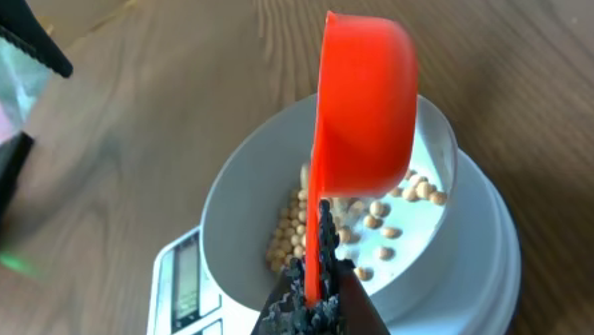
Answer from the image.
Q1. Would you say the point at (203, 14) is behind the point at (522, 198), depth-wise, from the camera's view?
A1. yes

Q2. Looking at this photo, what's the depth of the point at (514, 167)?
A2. about 0.241 m

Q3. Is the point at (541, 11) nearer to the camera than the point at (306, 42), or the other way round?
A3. the point at (541, 11)

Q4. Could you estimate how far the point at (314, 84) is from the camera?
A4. about 0.386 m

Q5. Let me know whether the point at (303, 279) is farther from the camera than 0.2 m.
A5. no

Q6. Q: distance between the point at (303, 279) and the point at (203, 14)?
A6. about 0.630 m

